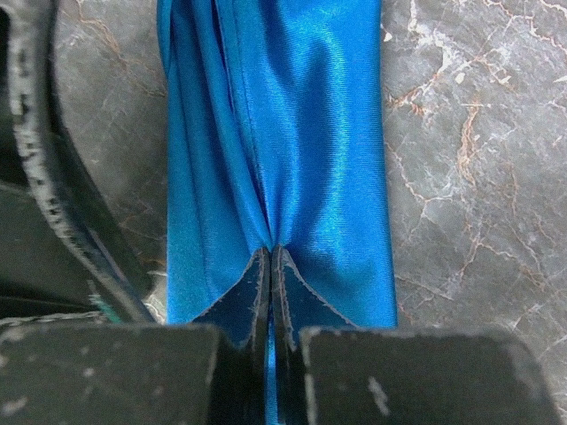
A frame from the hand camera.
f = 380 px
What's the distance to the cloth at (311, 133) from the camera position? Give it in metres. 0.151 m
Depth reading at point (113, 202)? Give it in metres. 0.172 m
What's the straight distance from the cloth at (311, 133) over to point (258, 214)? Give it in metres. 0.038 m
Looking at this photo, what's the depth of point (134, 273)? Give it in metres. 0.159 m
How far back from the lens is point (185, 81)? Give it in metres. 0.159 m
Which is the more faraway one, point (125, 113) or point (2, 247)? Point (125, 113)
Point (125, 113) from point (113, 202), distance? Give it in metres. 0.040 m
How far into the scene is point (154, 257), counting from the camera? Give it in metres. 0.171 m
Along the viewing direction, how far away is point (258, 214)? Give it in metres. 0.154 m
